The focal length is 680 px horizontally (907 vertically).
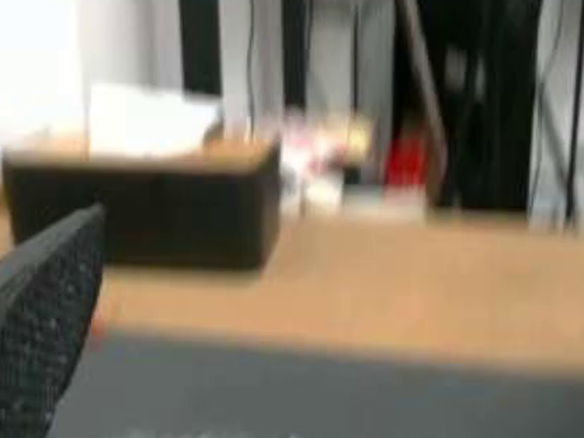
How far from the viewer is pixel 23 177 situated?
1.965 feet

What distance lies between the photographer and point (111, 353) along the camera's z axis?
49.7 centimetres

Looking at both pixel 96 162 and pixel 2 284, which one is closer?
pixel 2 284

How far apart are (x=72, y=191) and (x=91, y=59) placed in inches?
8.97

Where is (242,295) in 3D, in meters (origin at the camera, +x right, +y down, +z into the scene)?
(-0.040, 0.048, 0.570)

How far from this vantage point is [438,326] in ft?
1.693

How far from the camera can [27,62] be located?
2.452ft

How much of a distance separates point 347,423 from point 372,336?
0.096 metres

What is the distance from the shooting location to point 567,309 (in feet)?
1.744

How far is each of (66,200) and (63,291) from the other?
0.524 metres

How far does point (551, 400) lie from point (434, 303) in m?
0.131

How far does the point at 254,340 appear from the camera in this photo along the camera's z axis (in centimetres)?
50.8

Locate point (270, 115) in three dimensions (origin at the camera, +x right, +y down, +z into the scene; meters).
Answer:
(-0.039, -0.151, 1.344)

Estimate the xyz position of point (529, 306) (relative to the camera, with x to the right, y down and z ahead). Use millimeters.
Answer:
(192, 53, 538)

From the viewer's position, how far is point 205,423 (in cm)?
42.4

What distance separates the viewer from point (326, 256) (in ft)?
2.071

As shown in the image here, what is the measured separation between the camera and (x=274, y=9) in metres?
1.306

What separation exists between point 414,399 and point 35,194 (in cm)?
35.6

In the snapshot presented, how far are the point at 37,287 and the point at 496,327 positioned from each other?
0.463 meters
